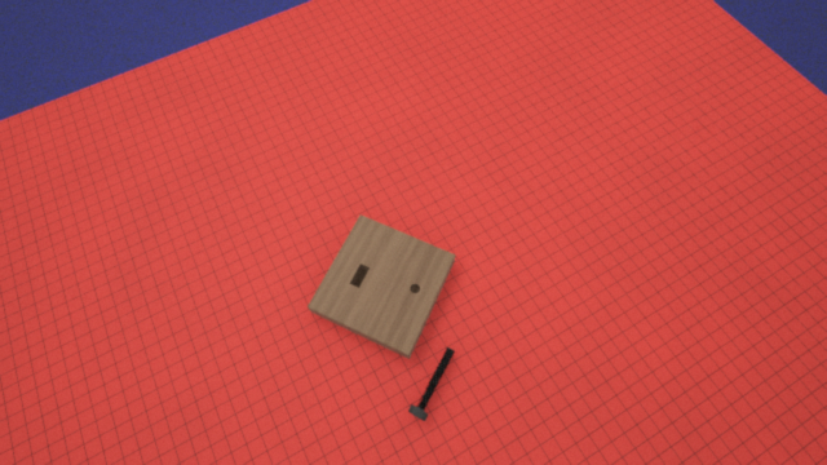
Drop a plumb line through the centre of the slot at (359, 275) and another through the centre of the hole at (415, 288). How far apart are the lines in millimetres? 36mm.
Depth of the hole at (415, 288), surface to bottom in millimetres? 5mm.
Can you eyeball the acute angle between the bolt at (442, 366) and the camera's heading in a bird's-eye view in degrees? 31 degrees.
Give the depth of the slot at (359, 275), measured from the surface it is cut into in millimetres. 10mm.
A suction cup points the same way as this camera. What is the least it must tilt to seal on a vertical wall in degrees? 66 degrees.
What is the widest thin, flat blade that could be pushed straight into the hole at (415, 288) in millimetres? 6mm.
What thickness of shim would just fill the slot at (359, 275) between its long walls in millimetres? 7mm.
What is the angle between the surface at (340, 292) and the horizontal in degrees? 0 degrees.
